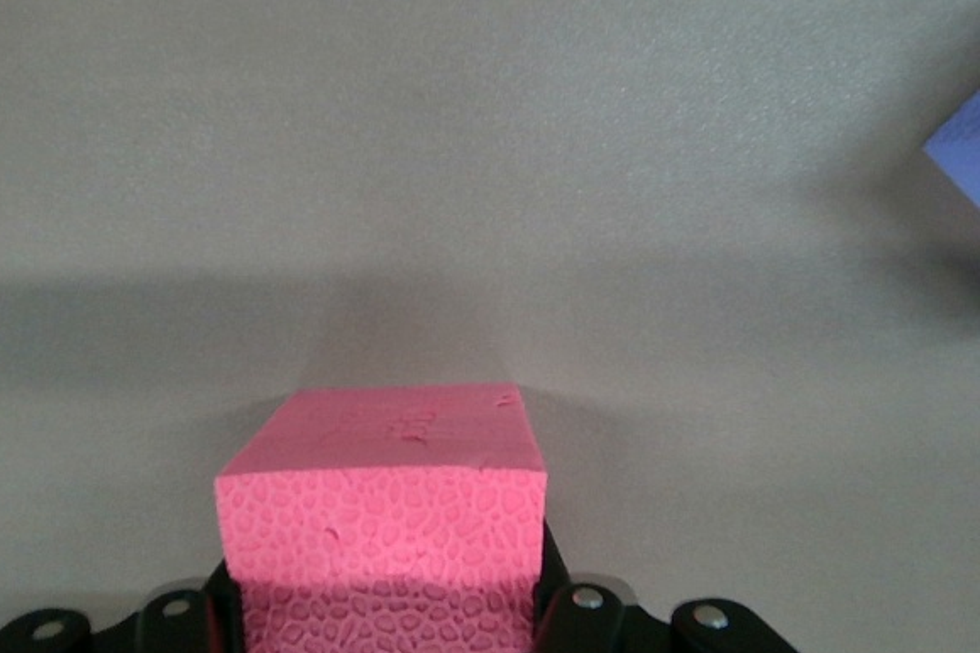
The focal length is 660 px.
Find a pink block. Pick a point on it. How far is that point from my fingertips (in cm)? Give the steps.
Where the fingertips would meet: at (398, 537), depth ≈ 16.4 cm
Pink block: at (379, 511), depth ≈ 11.9 cm
Ahead = object depth - fingertip depth = 11.9 - 16.4 = -4.5 cm
Right of the fingertips ≈ -0.1 cm
Down from the fingertips ≈ -2.1 cm
Total distance = √(ahead² + right² + down²) = √((-4.5)² + (-0.1)² + (-2.1)²) = 5.0 cm
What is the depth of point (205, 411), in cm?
18.0
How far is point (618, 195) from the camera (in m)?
0.169
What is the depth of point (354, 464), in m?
0.120
